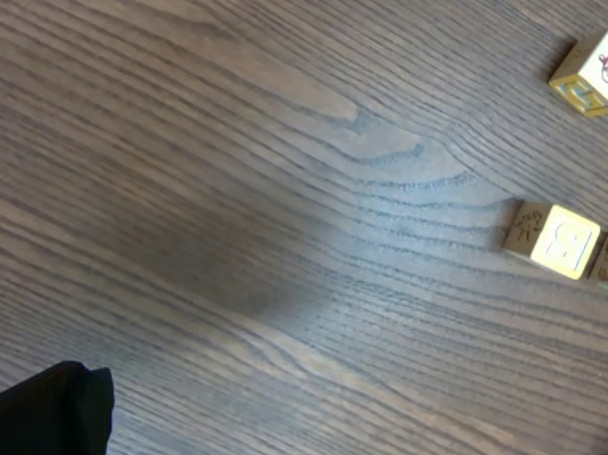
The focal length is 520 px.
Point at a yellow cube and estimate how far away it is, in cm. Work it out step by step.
Location: (554, 238)
Edges: (514, 220), (591, 254)
Apparent size = sqrt((591 - 514)^2 + (254 - 220)^2) = 84 px
Actual size ≈ 4.2 cm
Depth = focal length * actual size / apparent size = 520 * 4.2 / 84 = 26.0 cm
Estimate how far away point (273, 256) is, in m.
0.267
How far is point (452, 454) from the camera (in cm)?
29.4
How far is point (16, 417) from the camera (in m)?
0.073
